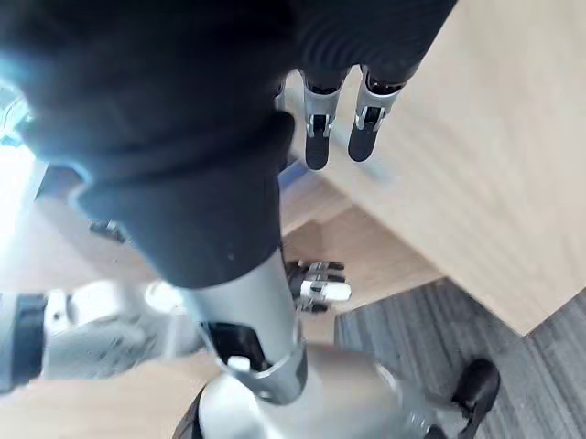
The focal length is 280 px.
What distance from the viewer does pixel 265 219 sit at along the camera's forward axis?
4.32 inches

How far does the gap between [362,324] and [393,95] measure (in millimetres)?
870

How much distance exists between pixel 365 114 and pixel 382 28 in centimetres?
9.4

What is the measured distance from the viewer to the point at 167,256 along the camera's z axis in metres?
0.106

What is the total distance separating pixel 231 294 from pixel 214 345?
39 mm

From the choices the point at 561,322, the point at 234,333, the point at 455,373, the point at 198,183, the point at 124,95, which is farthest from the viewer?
the point at 455,373

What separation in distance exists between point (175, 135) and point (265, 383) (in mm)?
149

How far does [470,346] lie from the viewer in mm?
645

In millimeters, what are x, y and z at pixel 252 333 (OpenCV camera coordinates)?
(-17, 53, 142)

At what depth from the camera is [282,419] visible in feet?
0.748

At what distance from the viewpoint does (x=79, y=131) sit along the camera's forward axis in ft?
0.225

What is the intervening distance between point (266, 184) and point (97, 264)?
0.551 m

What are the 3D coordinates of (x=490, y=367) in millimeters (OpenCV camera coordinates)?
(447, 300, 600)

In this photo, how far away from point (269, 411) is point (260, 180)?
21.6cm

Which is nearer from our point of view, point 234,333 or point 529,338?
point 234,333

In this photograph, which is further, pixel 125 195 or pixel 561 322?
pixel 561 322

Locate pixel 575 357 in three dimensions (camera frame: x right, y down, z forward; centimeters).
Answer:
(55.7, 24.4, 51.5)

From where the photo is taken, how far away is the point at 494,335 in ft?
2.023

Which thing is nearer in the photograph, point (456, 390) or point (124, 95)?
point (124, 95)

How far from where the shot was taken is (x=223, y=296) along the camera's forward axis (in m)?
0.123

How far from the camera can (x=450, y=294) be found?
730 mm

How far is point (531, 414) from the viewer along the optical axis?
535mm

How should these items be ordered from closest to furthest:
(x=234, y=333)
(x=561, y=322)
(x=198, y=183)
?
(x=198, y=183), (x=234, y=333), (x=561, y=322)
